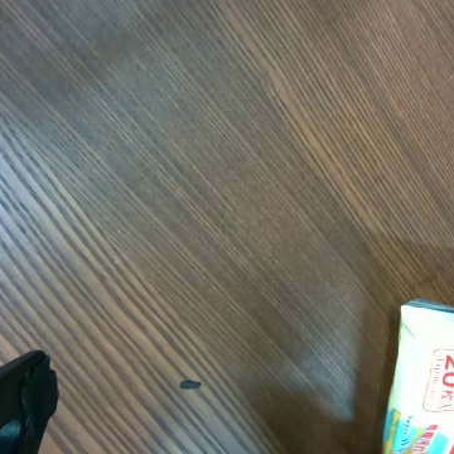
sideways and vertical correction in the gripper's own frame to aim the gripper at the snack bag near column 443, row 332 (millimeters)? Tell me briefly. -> It's 103 mm to the right and 81 mm down.
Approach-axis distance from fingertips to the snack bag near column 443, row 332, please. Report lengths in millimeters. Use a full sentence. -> In the gripper's forward direction, the gap from the tips to the snack bag near column 443, row 332 measures 109 mm.
